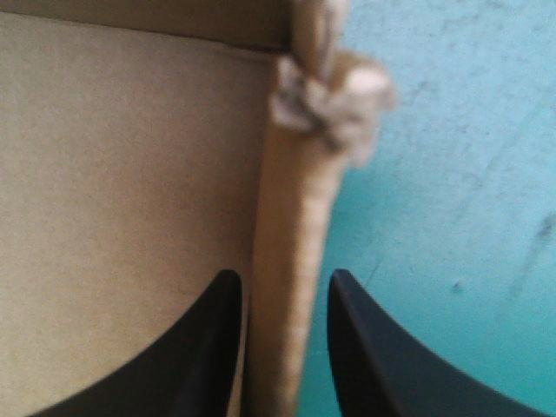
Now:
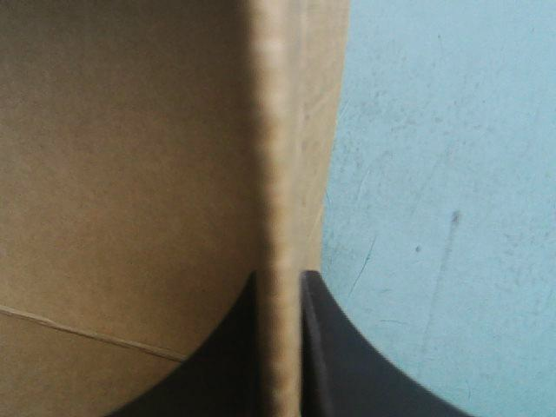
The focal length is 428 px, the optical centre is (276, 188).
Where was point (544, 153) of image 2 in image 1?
out of view
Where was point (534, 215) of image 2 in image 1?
out of view
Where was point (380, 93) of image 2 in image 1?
out of view
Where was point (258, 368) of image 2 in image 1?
on the gripper
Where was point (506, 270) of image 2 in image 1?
out of view
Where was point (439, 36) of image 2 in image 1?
out of view
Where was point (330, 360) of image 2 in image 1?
on the gripper
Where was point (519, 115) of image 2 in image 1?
out of view
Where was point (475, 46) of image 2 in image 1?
out of view
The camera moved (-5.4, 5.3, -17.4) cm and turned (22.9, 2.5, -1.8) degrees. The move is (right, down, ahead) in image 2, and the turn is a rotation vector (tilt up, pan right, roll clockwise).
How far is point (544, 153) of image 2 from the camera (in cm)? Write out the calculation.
In image 1: out of view, so can't triangulate
Estimated depth ≈ 32.3 cm
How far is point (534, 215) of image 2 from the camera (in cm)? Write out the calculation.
In image 1: out of view, so can't triangulate
Estimated depth ≈ 31.5 cm
